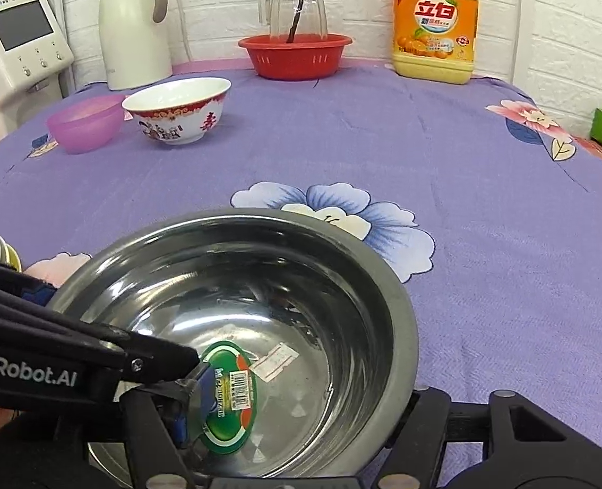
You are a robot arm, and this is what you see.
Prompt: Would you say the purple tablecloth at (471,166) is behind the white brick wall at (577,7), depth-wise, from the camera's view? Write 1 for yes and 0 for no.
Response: 0

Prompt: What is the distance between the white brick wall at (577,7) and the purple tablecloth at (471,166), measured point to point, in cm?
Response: 62.7 centimeters

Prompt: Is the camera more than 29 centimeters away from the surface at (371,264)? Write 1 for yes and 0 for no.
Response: 0

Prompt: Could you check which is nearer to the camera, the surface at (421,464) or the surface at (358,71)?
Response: the surface at (421,464)

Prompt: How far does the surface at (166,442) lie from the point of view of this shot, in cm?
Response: 6.6 centimeters

